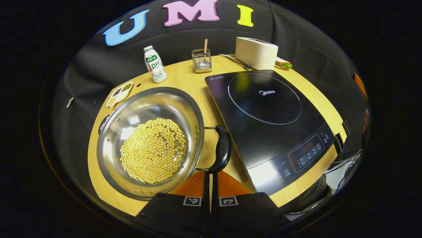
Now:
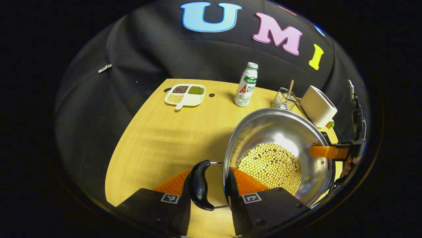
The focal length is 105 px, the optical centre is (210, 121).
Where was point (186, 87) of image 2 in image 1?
[121, 88]
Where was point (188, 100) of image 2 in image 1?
[119, 97]
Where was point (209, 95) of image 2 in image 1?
[136, 86]
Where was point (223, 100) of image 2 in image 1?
[146, 84]
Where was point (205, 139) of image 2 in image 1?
hidden
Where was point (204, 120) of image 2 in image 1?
hidden
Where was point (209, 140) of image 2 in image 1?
hidden
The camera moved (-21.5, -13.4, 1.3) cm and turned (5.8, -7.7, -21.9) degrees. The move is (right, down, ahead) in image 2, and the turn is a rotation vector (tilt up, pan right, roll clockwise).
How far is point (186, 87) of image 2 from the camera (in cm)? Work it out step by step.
Match in image 1: (121, 88)
Lens distortion: too large to triangulate
Depth ~ 46.2 cm
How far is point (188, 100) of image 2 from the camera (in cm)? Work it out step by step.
Match in image 1: (119, 97)
Lens distortion: too large to triangulate
Depth ~ 39.6 cm
